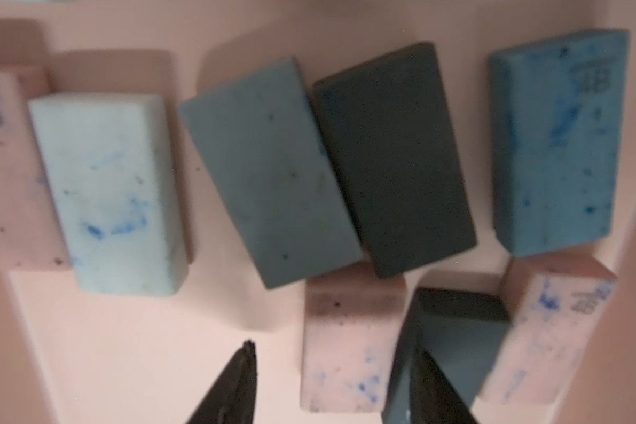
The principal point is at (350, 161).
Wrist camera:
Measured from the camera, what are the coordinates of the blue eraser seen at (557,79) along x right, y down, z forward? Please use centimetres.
(4.4, -1.5, 7.2)
